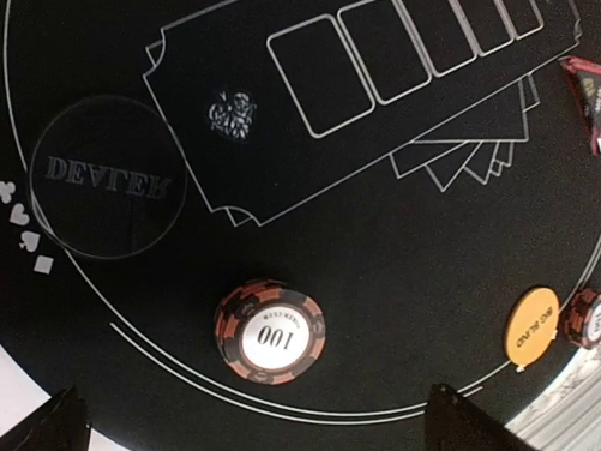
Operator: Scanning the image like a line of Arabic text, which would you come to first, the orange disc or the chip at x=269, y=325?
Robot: the orange disc
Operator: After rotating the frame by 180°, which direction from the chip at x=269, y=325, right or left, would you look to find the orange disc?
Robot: left
